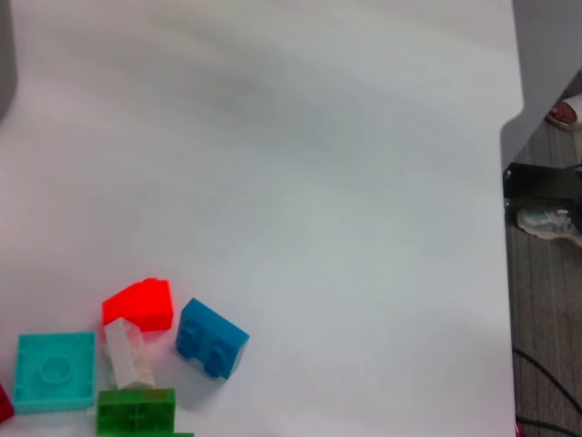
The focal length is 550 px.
point (95, 33) camera depth (millimeters)	404
point (207, 61) depth estimate (millimeters)	416
Euclidean distance point (288, 25) to point (95, 33) (millimeters)	162
